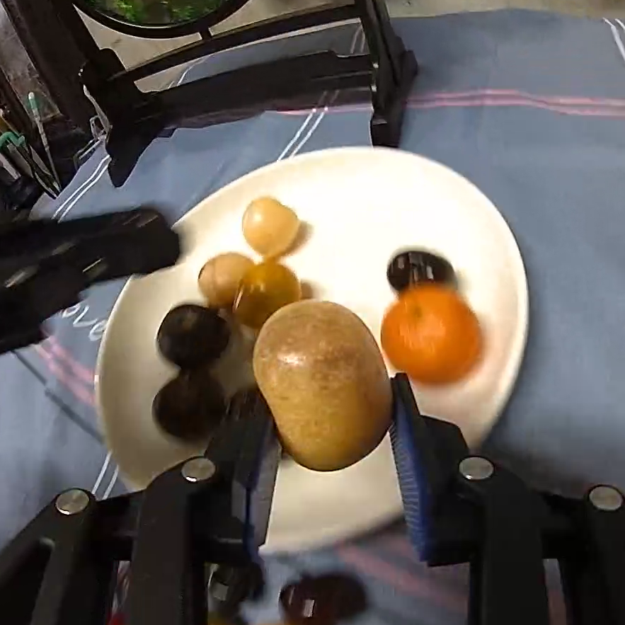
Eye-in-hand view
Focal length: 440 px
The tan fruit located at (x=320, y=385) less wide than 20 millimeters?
No.
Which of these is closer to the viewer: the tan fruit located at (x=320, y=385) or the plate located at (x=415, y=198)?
The tan fruit is the nearer one.
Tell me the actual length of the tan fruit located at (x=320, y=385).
around 45 millimeters
